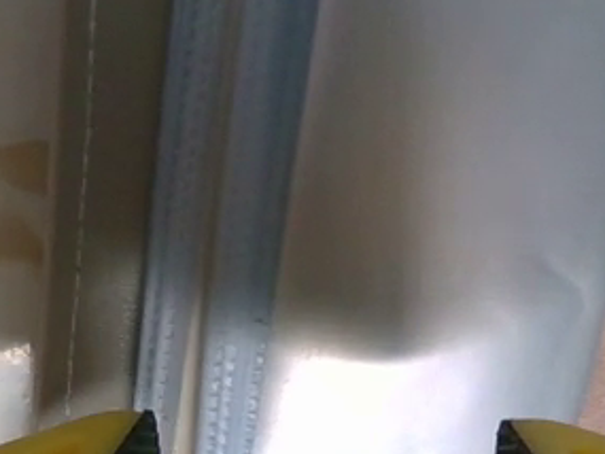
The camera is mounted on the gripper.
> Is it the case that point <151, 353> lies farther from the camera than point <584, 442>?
Yes.
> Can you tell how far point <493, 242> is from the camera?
4.5 inches.
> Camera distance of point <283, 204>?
4.0 inches.
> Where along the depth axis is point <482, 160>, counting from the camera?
4.2 inches.
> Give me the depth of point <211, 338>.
4.3 inches.
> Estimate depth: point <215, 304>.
4.2 inches.
